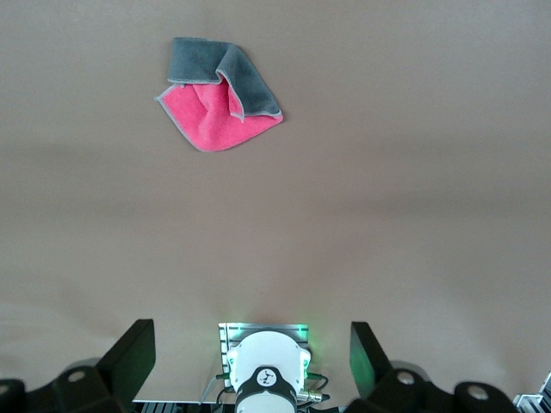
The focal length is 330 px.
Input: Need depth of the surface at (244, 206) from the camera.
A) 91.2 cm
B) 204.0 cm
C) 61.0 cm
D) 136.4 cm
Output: C
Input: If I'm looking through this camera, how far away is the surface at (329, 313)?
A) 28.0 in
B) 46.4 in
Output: A
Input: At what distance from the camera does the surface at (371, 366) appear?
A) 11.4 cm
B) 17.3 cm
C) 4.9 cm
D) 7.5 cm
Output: A
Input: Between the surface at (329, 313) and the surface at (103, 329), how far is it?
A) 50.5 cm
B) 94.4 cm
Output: A
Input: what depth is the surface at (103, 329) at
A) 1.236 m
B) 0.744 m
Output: B
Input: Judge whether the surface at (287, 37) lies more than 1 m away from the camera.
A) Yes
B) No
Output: B
